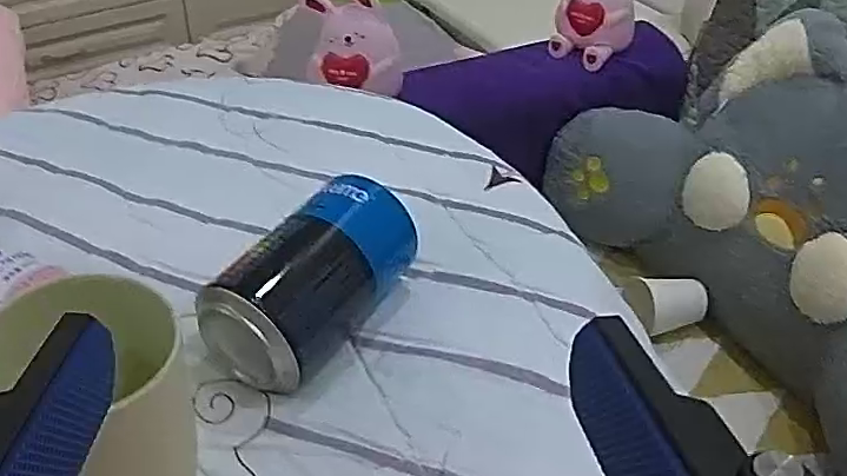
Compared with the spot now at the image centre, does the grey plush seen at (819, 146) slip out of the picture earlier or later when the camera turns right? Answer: later
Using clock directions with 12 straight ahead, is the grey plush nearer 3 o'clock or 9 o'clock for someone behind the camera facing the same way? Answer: 3 o'clock
